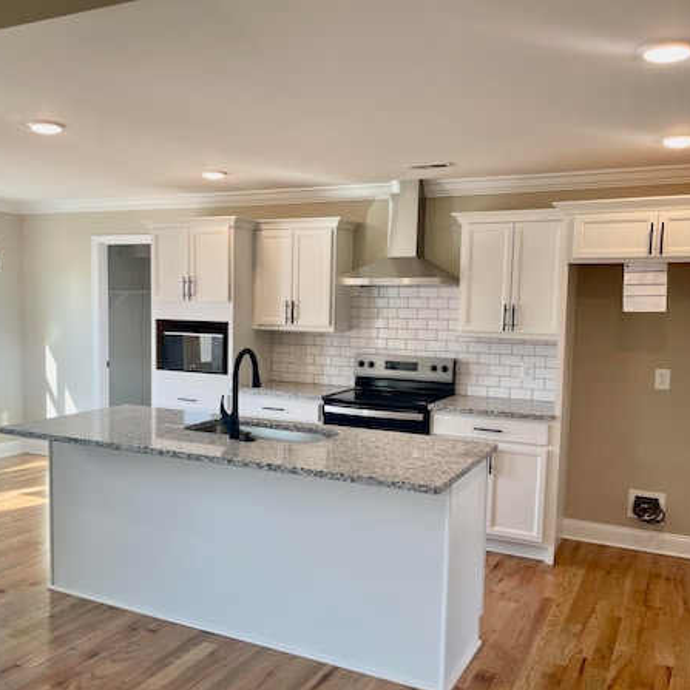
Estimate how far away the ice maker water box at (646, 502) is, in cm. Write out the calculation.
Edge pixels: (627, 505), (666, 505)
True span ~ 24.0 cm
Span in the image = 666 - 627 = 39 px
Focal length ~ 730 px
Depth = focal length * true span / span in the image = 730 * 24.0 / 39 = 449.2 cm
